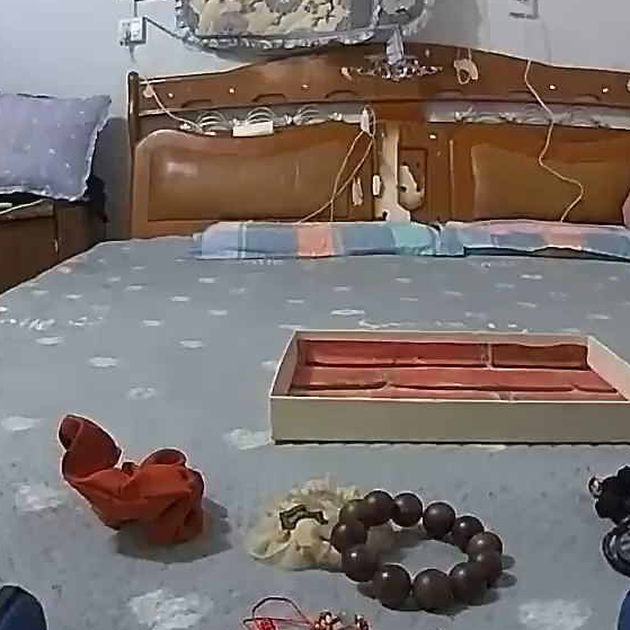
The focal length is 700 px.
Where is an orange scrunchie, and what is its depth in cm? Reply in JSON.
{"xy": [156, 495], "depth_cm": 37.0}
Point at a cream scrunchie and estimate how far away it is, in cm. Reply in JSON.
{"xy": [300, 546], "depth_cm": 36.7}
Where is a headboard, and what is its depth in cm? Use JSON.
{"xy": [462, 139], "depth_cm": 211.3}
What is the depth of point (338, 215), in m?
2.10
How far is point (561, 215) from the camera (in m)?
2.07
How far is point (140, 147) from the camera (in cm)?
213.7
